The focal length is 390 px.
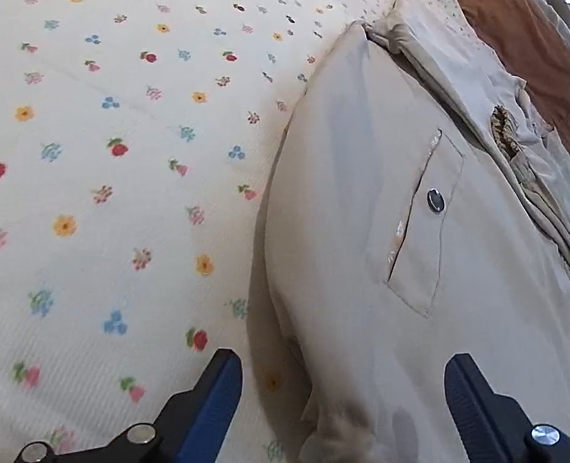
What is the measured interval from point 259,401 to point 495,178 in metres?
0.29

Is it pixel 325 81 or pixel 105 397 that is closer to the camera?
pixel 105 397

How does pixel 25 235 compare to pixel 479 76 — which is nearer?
pixel 25 235

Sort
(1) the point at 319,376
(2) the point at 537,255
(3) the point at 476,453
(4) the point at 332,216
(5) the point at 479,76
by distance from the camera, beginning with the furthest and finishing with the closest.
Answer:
(5) the point at 479,76
(2) the point at 537,255
(4) the point at 332,216
(1) the point at 319,376
(3) the point at 476,453

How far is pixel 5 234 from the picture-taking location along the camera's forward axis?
0.09 metres

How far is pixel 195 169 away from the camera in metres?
0.14

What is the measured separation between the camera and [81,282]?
0.322ft

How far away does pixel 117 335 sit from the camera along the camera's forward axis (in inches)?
3.85

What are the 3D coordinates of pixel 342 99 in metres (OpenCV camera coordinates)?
(0.029, -0.070, 0.195)

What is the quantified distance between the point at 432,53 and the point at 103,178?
0.38m

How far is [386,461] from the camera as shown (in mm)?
88

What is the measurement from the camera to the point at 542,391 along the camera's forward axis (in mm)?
202

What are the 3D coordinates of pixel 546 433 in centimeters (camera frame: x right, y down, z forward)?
(5.6, 4.4, 6.2)

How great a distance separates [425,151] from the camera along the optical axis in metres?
0.24

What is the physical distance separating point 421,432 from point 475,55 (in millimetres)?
564

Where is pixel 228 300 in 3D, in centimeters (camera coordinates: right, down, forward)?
(-1.8, 2.2, 12.4)

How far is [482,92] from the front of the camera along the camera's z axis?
431 millimetres

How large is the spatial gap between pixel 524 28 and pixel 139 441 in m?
0.95

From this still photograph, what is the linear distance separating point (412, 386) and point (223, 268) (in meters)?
0.09

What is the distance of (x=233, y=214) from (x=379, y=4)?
0.38 m

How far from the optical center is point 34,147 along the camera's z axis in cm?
10.4

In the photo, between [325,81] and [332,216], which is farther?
[325,81]

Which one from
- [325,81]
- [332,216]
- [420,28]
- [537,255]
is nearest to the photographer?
[332,216]
